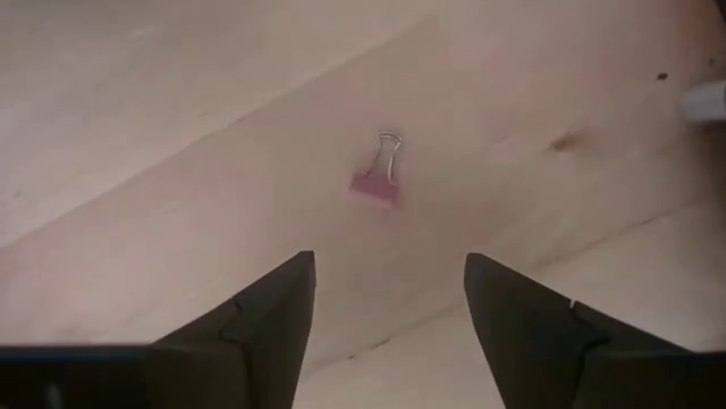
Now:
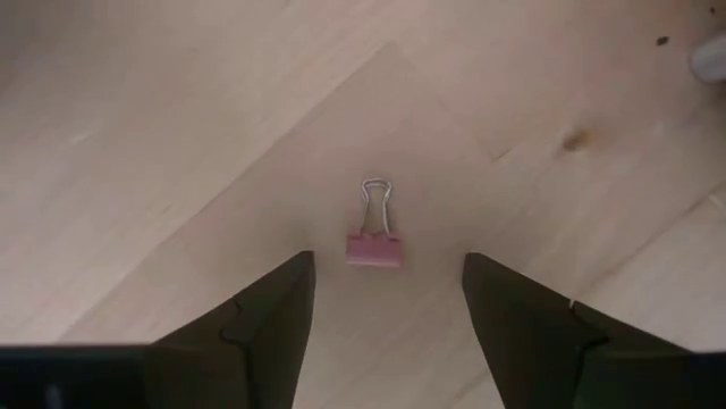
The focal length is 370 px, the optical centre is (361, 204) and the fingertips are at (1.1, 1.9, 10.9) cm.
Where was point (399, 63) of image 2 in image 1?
[435, 38]
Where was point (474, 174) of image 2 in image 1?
[472, 149]
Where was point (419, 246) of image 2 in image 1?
[413, 196]
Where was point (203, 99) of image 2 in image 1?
[257, 26]
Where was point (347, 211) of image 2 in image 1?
[359, 153]
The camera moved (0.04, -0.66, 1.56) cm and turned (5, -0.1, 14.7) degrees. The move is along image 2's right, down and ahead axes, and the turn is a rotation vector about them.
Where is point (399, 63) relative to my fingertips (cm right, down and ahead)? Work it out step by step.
Match in image 1: (435, 38)
Lens distortion: small
With the camera's turn undone = (435, 38) rotated by (-5, 0.1, -14.7) degrees = (394, 62)
Parallax in x = 394 - 399 = -5 px, too small to triangulate
Depth ≈ 9.3 cm
Right of the camera = (x - centre x) * depth / focal length = (399 - 361) * 9.3 / 370 = 1.0 cm
Down from the camera = (y - centre y) * depth / focal length = (63 - 204) * 9.3 / 370 = -3.5 cm
From the fingertips = (right, down, depth) - fingertips = (1.0, -3.5, 9.3) - (1.1, 1.9, 10.9) = (-0.1, -5.4, -1.6) cm
Between the fingers? no
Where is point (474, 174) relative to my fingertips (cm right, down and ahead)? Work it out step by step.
Match in image 1: (472, 149)
Lens distortion: small
With the camera's turn undone = (472, 149) rotated by (-5, 0.1, -14.7) degrees = (458, 155)
Parallax in y = 155 - 174 = -19 px
Pixels from centre = 155 - 204 = -49 px
Depth = (focal length * move down - pixels from centre * move ahead) / parallax = (370 * (-0.66) - (-49) * 1.56) / (-19) = (-244.2 - (-76.44)) / (-19) = -167.76 / (-19) = 8.8 cm
Right of the camera = (x - centre x) * depth / focal length = (474 - 361) * 8.8 / 370 = 2.7 cm
Down from the camera = (y - centre y) * depth / focal length = (174 - 204) * 8.8 / 370 = -0.7 cm
From the fingertips = (right, down, depth) - fingertips = (2.7, -0.7, 8.8) - (1.1, 1.9, 10.9) = (1.6, -2.6, -2.1) cm
Between the fingers? no
